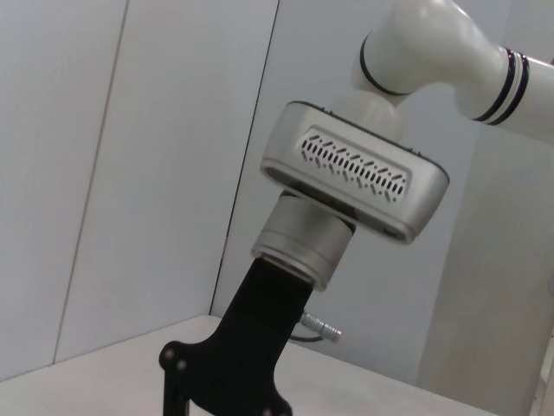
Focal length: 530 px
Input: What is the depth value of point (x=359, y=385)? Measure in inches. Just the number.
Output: 30.6
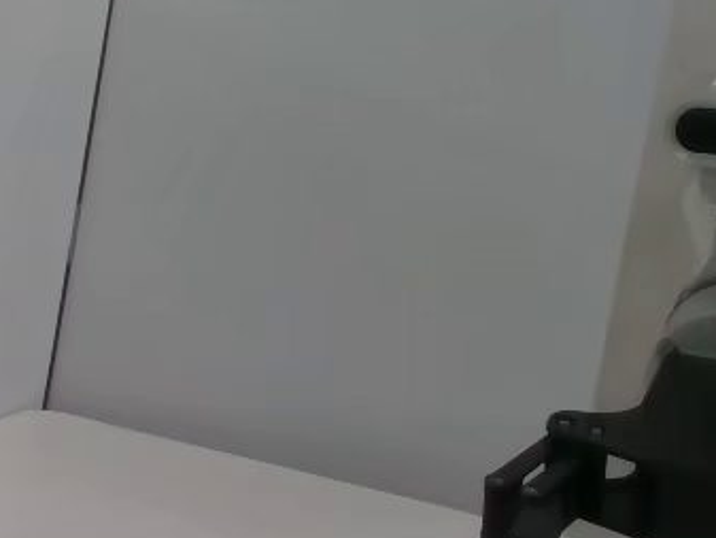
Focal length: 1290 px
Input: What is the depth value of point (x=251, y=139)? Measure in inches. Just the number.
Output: 35.2
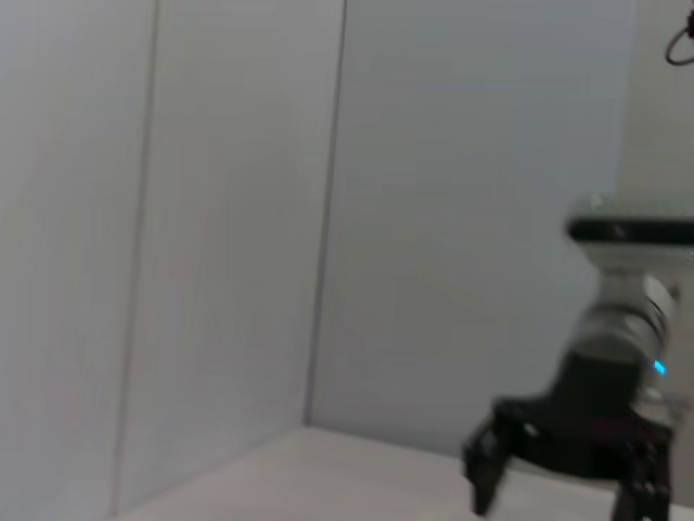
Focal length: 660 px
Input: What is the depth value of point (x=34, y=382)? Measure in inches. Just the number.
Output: 20.0
